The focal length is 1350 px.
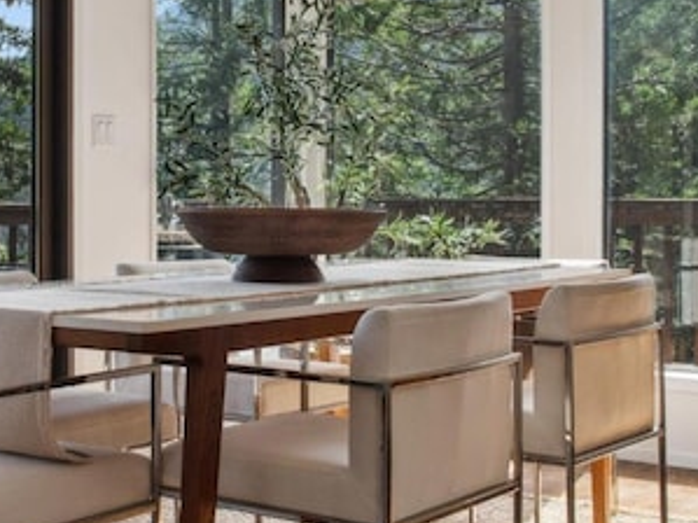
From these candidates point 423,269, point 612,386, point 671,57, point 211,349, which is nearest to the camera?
point 211,349

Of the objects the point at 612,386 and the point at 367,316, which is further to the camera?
the point at 612,386

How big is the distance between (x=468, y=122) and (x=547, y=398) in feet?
9.07

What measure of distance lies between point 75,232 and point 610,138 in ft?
7.08

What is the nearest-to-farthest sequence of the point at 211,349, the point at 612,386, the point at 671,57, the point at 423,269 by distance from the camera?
the point at 211,349 → the point at 612,386 → the point at 423,269 → the point at 671,57

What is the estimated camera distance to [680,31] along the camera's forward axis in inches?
209

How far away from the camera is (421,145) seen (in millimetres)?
5990

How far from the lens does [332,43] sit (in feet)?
20.4

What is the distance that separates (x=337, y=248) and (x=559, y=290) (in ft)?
1.79

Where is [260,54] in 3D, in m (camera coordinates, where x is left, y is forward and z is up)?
(0.37, 5.65, 0.87)

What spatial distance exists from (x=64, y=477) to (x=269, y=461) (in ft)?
1.43

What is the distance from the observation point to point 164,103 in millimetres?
5475

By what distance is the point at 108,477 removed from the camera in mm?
2585

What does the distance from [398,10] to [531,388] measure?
2999 millimetres

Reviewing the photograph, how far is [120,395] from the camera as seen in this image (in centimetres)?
353

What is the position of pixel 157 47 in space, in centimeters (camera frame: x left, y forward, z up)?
(79, 549, 88)

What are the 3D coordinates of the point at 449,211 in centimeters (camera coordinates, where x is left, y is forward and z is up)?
(-43, 592, 22)

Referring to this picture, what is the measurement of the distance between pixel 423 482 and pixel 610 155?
3.10 m

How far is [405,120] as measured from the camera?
6.03 meters

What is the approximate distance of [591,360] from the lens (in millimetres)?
3274

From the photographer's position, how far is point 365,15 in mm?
6167

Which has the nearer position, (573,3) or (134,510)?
(134,510)

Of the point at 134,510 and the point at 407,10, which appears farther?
the point at 407,10
